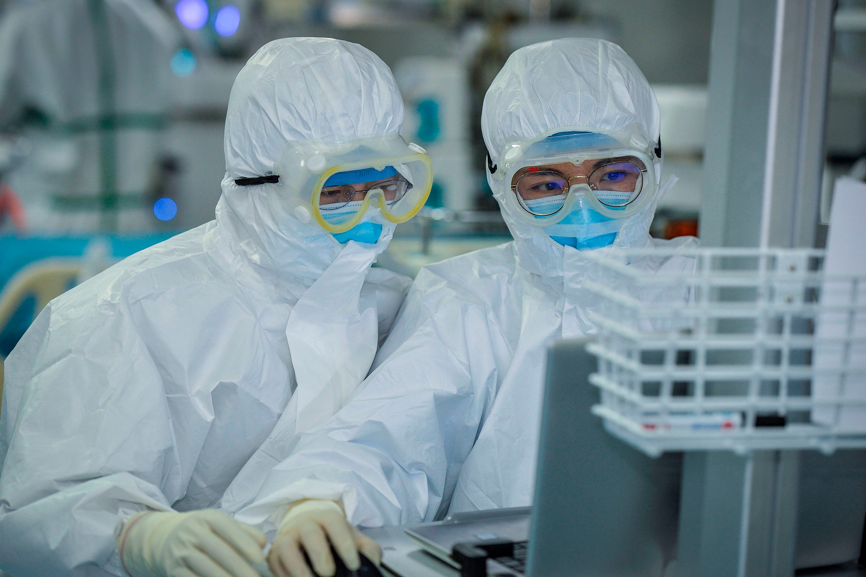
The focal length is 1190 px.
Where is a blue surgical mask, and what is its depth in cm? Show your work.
Location: (579, 227)
Endpoints: (524, 202), (616, 236)
Span in the image = √((616 - 524)² + (236 - 202)²) = 98 px
Physical span ≈ 10.2 cm
Distance from the camera = focal length · physical span / span in the image = 1190 · 10.2 / 98 = 123.9 cm
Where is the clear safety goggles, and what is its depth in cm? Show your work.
Location: (580, 174)
Endpoints: (500, 177), (656, 169)
Span in the image = √((656 - 500)² + (177 - 169)²) = 156 px
Physical span ≈ 16.5 cm
Distance from the camera = focal length · physical span / span in the image = 1190 · 16.5 / 156 = 125.9 cm
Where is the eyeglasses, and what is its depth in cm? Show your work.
Location: (599, 181)
Endpoints: (513, 189), (644, 174)
Span in the image = √((644 - 513)² + (189 - 174)²) = 132 px
Physical span ≈ 14.1 cm
Distance from the camera = focal length · physical span / span in the image = 1190 · 14.1 / 132 = 127.1 cm
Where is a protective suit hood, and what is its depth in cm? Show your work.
Location: (289, 116)
Endpoints: (256, 267), (332, 40)
Span in the image = √((332 - 256)² + (267 - 40)²) = 239 px
Physical span ≈ 24.4 cm
Distance from the camera = focal length · physical span / span in the image = 1190 · 24.4 / 239 = 121.5 cm
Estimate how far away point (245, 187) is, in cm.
124.1
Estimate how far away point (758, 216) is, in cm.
84.0
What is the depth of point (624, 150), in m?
1.251
